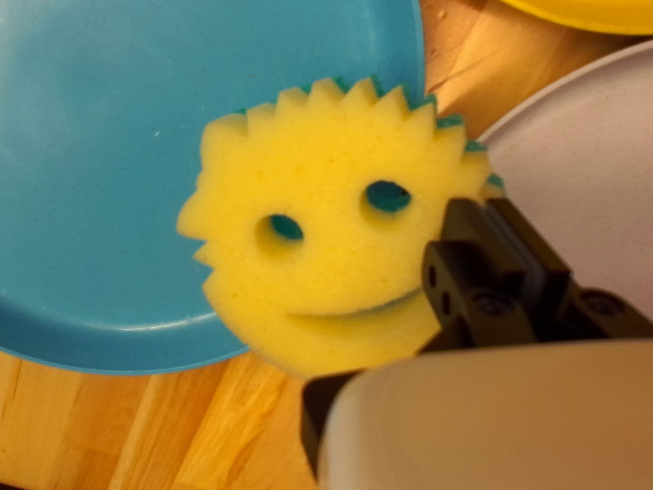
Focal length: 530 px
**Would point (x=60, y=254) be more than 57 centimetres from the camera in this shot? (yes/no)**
No.

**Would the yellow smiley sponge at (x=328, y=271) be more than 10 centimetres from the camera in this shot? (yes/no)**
Yes.

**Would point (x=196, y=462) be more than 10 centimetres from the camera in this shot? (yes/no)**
Yes.

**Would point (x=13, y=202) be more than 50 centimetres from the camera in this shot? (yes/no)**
No.

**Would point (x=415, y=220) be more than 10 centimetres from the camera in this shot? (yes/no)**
Yes.

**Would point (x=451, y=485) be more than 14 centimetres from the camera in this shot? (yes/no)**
No.

